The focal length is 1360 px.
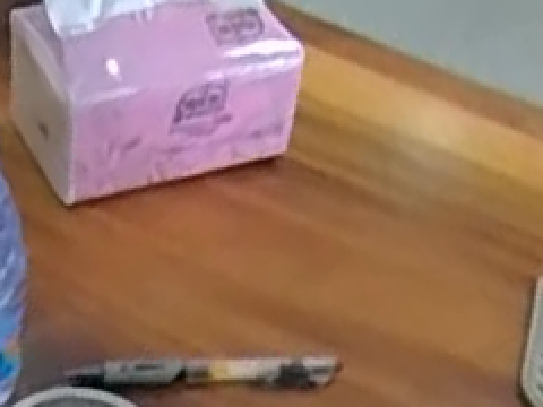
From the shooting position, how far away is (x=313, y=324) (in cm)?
73.6

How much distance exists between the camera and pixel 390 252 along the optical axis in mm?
783

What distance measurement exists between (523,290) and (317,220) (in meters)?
0.12

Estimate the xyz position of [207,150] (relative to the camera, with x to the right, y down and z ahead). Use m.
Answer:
(-0.037, -0.030, 0.779)

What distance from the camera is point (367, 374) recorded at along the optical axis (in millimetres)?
710

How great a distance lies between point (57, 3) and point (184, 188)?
0.446 feet

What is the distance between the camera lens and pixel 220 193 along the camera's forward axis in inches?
31.27

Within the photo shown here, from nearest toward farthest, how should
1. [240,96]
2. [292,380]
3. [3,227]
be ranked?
[3,227] → [292,380] → [240,96]

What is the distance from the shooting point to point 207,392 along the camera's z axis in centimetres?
68.2

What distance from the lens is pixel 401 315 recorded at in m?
0.74

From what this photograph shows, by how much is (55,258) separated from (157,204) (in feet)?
0.24

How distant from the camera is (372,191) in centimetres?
82.2

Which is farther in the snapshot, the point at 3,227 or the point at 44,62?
the point at 44,62

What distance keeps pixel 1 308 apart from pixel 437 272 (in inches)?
10.66

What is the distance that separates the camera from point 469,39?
2.52 metres

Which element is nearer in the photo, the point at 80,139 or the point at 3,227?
the point at 3,227

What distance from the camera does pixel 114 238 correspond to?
30.10 inches

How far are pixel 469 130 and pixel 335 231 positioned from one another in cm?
13.3

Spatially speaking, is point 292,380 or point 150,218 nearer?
point 292,380

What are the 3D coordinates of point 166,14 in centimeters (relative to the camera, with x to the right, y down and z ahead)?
(-5.9, -10.6, 75.9)

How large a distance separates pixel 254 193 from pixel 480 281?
13.8cm

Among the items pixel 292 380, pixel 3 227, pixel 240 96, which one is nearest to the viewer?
pixel 3 227

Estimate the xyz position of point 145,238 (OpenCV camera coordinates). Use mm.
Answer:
(-71, 20, 767)
